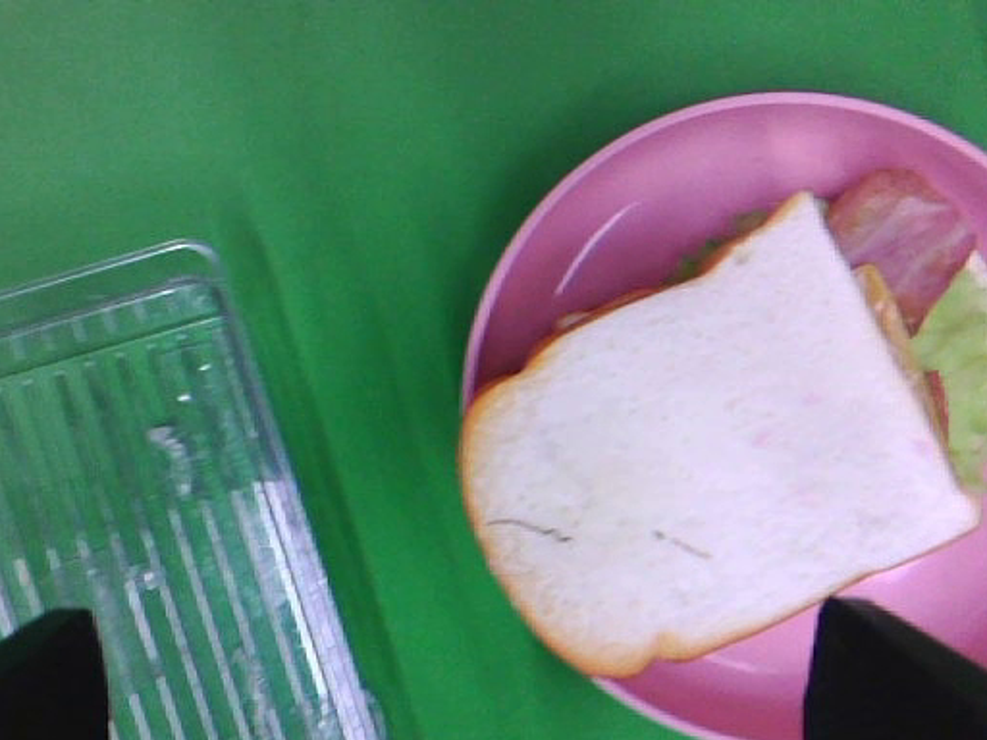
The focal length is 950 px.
(1) What's the left-right, up-down, front-back correction to get the jaws on the pink plate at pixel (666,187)?
Solution: 7.2 cm to the right, 3.3 cm up, 21.7 cm forward
(2) State the lateral offset of the bread slice at pixel (714,453) with respect to the gripper tips.
Solution: 8.0 cm to the right
(3) how far till the fingertips are even with the bread slice at pixel (714,453)
Solution: 16.0 cm
